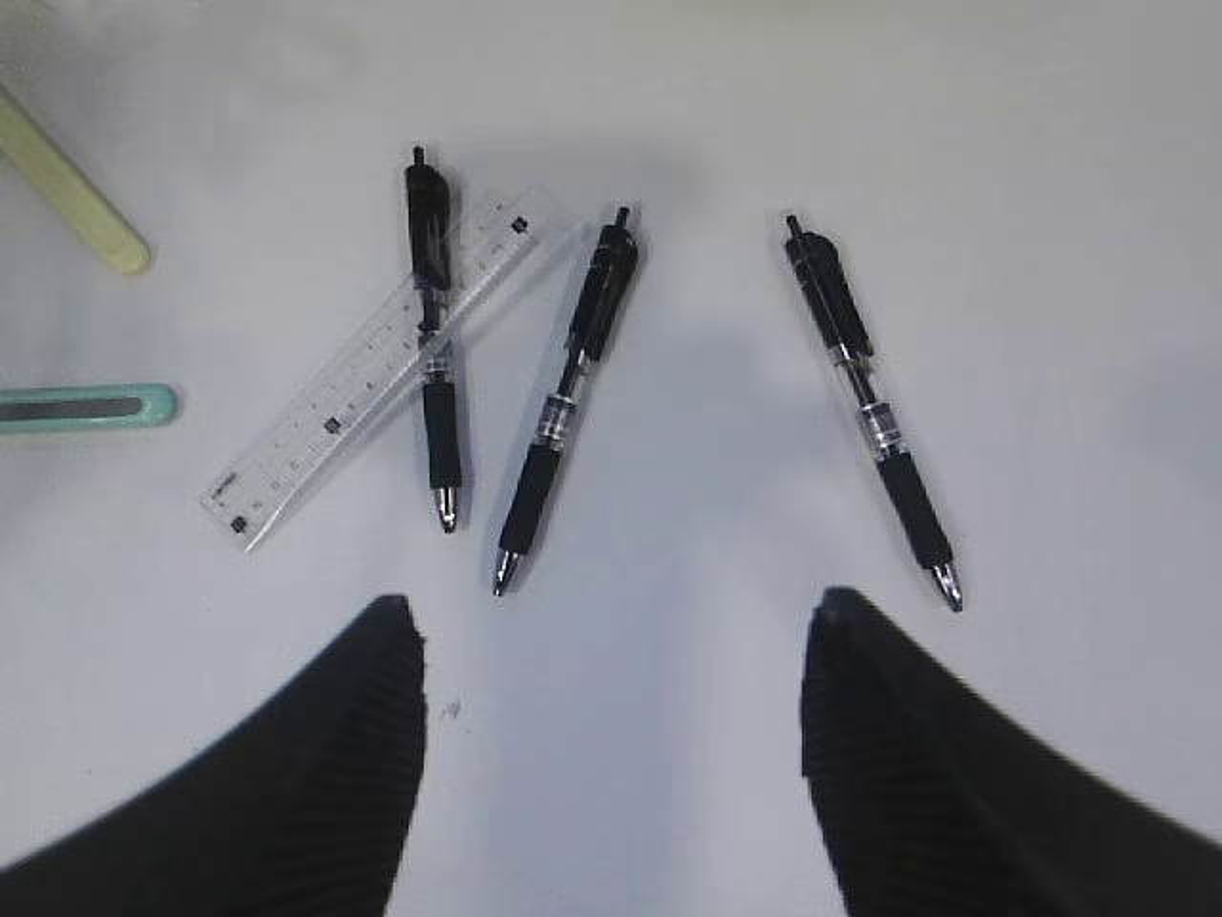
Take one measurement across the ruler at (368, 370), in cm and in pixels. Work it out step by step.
Real span: about 17.3 cm
Edge pixels: (215, 517), (550, 197)
Apparent span = sqrt((550 - 215)^2 + (517 - 197)^2) = 463 px
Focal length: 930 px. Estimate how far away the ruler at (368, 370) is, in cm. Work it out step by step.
Distance from the camera = focal length * real span / apparent span = 930 * 17.3 / 463 = 34.7 cm
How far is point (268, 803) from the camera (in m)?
0.073
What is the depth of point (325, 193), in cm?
36.6
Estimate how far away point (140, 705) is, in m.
0.339
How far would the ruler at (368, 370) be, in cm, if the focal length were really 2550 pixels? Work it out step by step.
Distance from the camera = focal length * real span / apparent span = 2550 * 17.3 / 463 = 95.3 cm
